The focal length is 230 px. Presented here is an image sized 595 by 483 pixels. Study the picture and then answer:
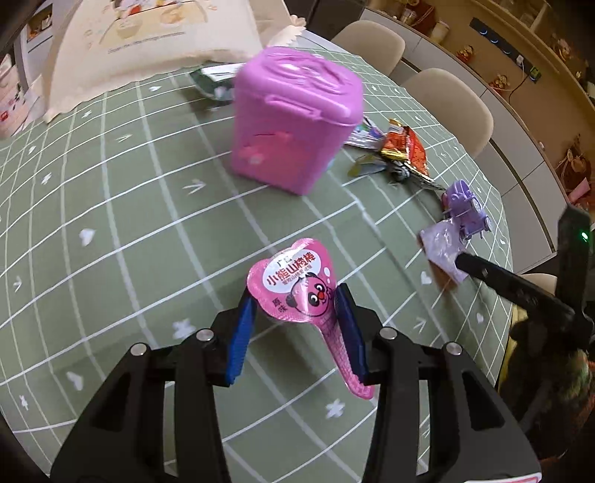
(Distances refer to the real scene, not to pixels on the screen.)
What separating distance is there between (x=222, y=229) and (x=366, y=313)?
4.42 inches

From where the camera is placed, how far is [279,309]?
10.7cm

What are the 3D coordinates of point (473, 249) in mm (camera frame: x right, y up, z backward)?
(241, -16, -240)

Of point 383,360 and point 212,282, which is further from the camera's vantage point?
point 212,282

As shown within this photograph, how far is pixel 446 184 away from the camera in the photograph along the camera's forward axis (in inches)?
11.13

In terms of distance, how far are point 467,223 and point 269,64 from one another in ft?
0.87

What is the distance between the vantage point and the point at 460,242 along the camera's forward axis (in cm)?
23.2

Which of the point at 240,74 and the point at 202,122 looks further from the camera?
the point at 202,122

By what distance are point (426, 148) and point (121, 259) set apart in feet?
1.36

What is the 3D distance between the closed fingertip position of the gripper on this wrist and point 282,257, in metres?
0.03

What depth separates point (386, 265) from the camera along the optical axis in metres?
0.18

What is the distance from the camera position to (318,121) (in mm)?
112

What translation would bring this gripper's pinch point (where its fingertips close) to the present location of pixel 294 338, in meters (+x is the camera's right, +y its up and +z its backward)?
(0.000, -0.030, -0.007)

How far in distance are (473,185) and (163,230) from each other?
18.85 inches

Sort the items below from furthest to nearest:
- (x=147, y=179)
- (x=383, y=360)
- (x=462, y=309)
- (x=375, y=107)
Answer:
(x=375, y=107) > (x=462, y=309) > (x=147, y=179) > (x=383, y=360)

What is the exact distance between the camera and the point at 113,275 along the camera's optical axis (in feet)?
0.38

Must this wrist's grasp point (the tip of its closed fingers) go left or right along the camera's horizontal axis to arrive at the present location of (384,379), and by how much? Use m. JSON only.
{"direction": "right", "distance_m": 0.029}

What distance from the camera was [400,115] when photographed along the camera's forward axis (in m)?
0.34

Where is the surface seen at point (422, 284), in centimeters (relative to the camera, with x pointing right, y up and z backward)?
(11.8, -4.3, -18.7)

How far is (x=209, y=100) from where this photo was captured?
0.21m

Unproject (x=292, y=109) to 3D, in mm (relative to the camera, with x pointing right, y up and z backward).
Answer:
(-2, 67, -106)

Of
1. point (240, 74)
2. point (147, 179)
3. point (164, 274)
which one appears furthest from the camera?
point (147, 179)

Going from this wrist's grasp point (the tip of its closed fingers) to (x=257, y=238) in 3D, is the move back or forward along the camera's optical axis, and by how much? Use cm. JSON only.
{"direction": "forward", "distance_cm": 3.1}

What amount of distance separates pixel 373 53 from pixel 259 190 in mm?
1088

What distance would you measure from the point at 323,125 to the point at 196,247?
112mm

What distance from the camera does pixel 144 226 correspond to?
0.14 meters

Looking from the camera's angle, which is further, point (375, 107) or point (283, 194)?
point (375, 107)
